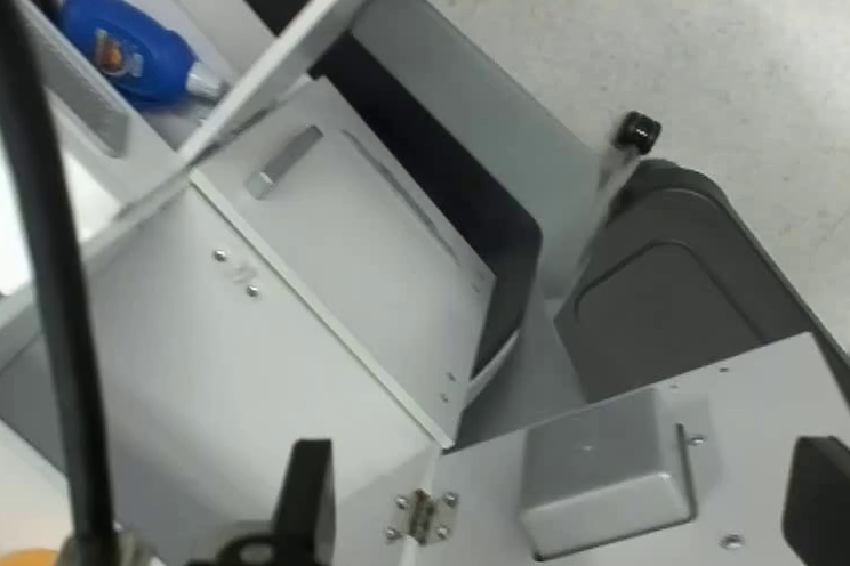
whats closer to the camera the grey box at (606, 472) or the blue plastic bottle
grey box
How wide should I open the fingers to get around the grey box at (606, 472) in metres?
0.086
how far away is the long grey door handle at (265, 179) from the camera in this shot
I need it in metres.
0.540
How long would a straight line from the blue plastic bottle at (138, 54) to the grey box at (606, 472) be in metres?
0.459
